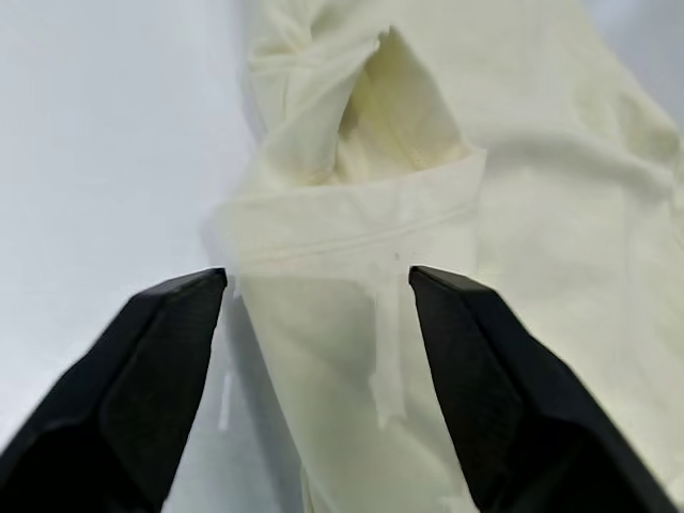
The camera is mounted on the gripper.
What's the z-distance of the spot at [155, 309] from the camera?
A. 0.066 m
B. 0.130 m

A

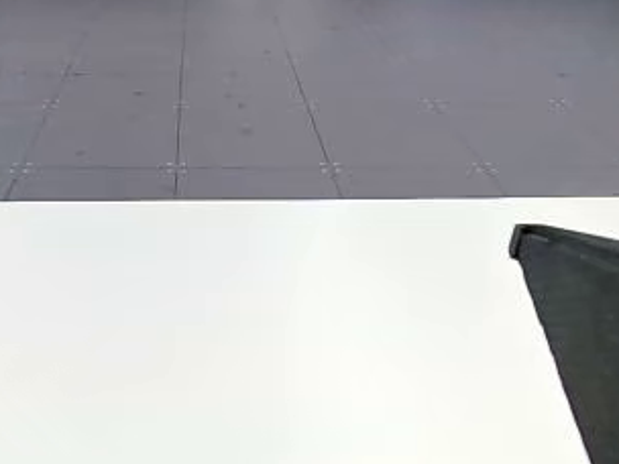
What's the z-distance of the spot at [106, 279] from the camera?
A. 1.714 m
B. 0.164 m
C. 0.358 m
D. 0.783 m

C

